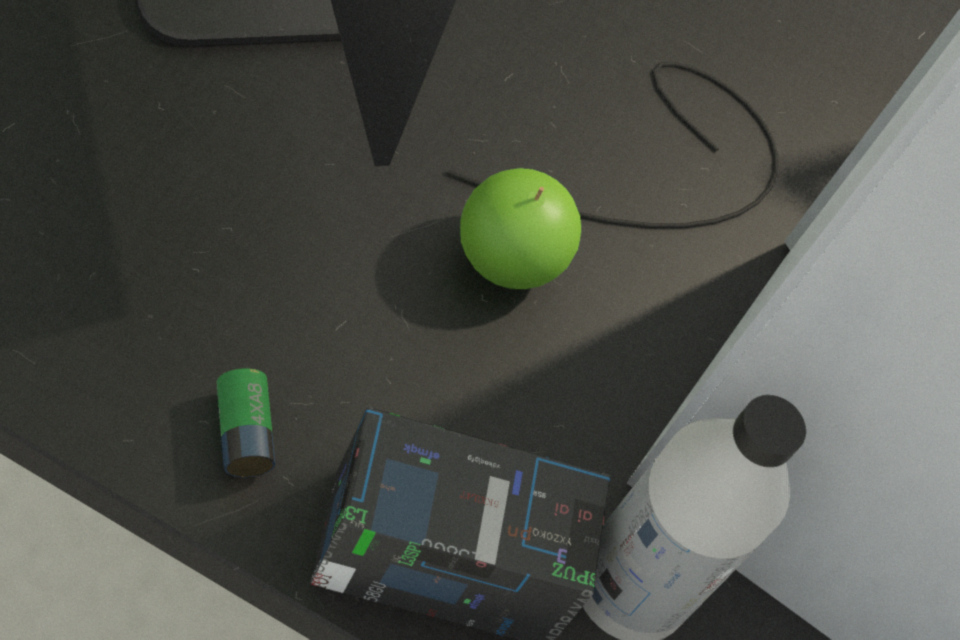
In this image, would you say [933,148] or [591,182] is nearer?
[933,148]

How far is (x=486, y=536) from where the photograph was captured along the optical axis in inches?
36.20

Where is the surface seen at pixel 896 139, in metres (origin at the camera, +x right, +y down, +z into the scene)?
(0.167, -0.072, 0.769)

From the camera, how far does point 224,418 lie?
3.209 ft

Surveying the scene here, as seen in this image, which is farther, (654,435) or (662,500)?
(654,435)

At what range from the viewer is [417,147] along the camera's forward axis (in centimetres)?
111.8

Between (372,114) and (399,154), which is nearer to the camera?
(372,114)

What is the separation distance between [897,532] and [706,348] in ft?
0.663

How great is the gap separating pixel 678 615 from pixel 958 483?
164 millimetres

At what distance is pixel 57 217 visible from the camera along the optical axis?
1031 millimetres

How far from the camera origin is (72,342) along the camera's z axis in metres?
0.997

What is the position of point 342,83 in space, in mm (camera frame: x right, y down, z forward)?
(-81, -139, 1127)

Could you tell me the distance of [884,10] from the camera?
4.189 feet

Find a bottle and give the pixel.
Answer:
[694, 518]

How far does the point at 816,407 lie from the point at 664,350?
0.198 metres

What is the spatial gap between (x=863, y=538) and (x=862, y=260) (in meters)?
0.190

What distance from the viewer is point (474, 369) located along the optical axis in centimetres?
105.4

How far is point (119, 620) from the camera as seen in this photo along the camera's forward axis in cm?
188.8
